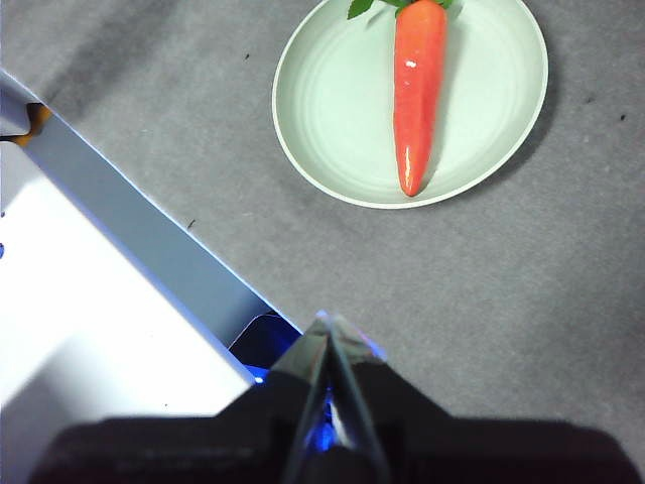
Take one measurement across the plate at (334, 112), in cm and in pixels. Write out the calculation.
True size ≈ 19.6 cm
Edge pixels: (272, 104), (542, 104)
Apparent size = 542 − 272 = 270 px
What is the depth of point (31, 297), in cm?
39.6
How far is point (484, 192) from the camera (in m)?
0.323
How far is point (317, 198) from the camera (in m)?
0.357
